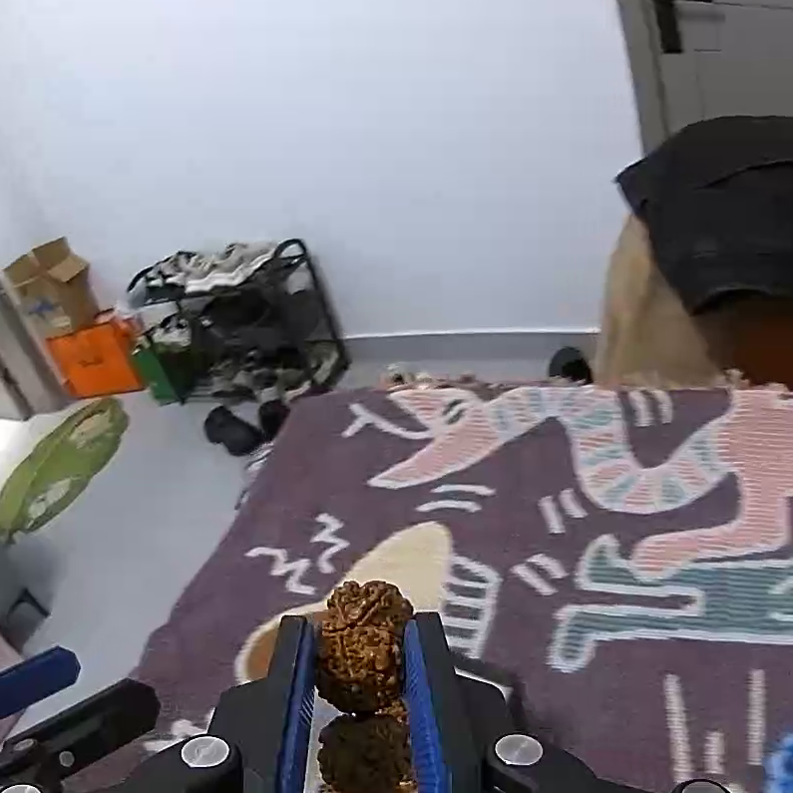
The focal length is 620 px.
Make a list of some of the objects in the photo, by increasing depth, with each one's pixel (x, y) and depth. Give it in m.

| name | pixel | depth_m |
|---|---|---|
| black shoe rack | [274, 332] | 1.834 |
| brown cardboard box | [49, 283] | 2.154 |
| orange box | [94, 360] | 2.379 |

